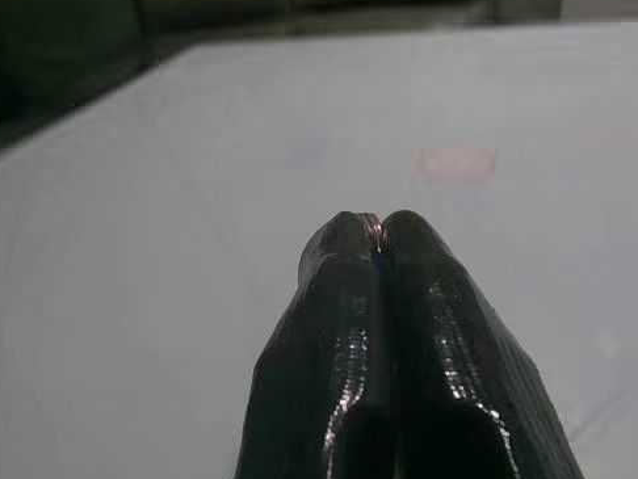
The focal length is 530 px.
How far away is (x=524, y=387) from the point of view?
0.206ft

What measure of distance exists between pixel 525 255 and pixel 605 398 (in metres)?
0.085

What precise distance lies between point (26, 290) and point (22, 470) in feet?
0.372

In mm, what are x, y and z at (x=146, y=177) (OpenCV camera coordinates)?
(-122, -44, 378)

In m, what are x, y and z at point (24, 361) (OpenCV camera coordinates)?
(-0.125, 0.051, 0.232)

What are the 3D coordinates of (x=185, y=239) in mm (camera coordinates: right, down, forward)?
(-74, 0, 299)

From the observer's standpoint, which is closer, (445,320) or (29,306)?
(445,320)

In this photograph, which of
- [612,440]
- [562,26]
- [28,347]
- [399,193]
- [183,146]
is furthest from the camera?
[562,26]

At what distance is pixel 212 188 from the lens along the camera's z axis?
351 mm

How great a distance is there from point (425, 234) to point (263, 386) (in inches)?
1.45

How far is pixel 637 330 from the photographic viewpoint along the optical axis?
0.207 meters

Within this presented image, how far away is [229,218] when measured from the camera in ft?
1.030

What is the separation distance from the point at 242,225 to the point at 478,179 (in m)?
0.145

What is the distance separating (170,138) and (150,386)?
10.86 inches

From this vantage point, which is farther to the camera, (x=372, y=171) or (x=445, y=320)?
(x=372, y=171)

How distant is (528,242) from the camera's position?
26.3cm

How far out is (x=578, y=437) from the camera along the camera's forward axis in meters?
0.172

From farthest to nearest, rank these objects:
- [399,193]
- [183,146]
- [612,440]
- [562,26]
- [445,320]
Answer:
[562,26] → [183,146] → [399,193] → [612,440] → [445,320]

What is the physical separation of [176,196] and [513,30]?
0.695 metres

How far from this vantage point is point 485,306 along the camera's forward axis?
0.232ft

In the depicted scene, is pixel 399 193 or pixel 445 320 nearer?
pixel 445 320

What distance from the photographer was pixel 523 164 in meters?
0.333

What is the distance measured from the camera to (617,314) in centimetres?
21.5
